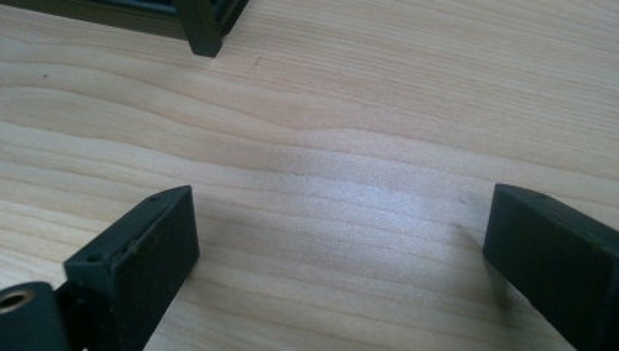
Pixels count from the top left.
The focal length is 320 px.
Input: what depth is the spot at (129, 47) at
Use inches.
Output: The camera is 3.6 inches from the spot at (129, 47).
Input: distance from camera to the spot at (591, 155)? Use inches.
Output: Looks like 2.9 inches.
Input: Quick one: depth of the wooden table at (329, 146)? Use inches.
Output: 3.0 inches, roughly.
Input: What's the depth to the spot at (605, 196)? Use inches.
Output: Roughly 2.7 inches.
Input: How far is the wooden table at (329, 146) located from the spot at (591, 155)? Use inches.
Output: It's about 2.4 inches.
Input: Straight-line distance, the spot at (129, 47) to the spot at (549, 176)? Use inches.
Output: roughly 4.5 inches
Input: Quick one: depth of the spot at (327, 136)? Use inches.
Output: 3.0 inches.
